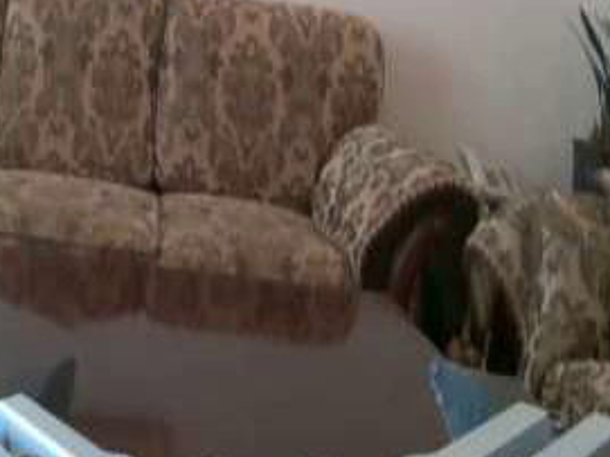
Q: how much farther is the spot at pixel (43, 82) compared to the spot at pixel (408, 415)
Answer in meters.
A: 1.19 m
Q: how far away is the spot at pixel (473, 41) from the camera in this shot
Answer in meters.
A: 2.94 m
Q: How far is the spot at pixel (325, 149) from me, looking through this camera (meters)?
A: 2.52 m
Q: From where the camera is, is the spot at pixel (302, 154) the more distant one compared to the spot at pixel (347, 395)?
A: yes
